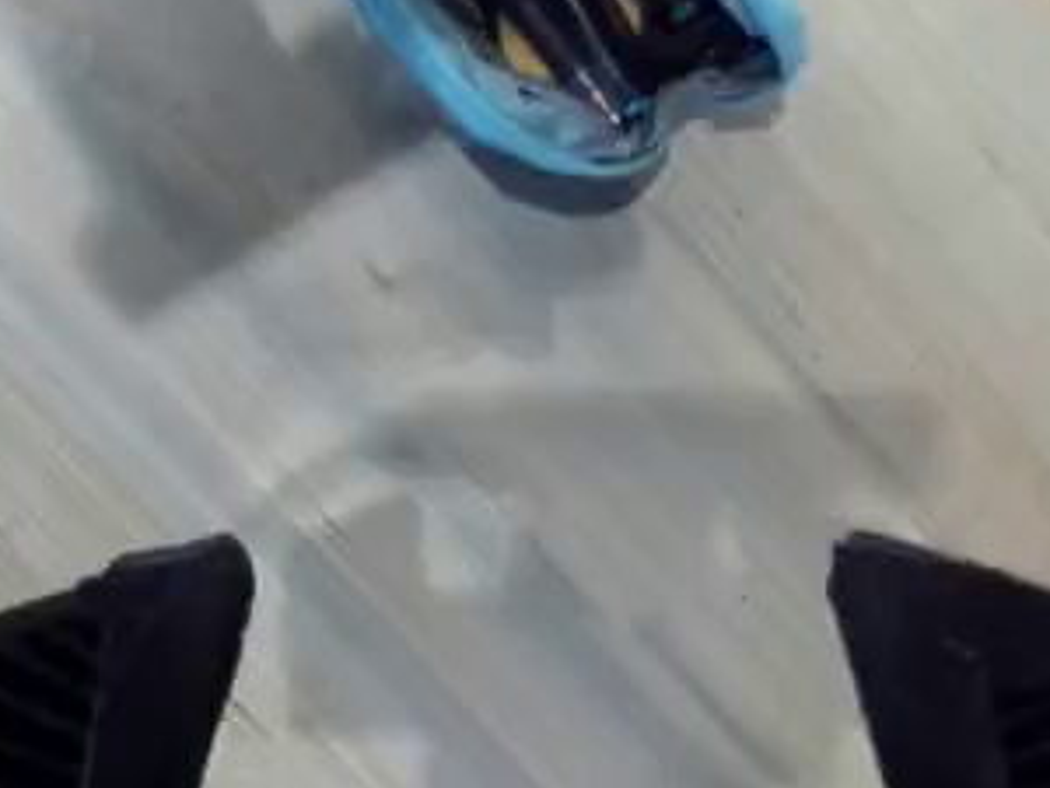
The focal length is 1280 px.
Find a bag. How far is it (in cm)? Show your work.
Location: (537, 12)
Endpoints: (372, 38), (803, 38)
Size in pixels = 803 - 372 = 431 px
Actual size ≈ 10.9 cm
Distance from the camera = focal length · actual size / size in pixels = 1280 · 10.9 / 431 = 32.4 cm
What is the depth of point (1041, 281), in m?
0.403
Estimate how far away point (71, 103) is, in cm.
38.4
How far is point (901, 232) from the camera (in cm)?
39.9
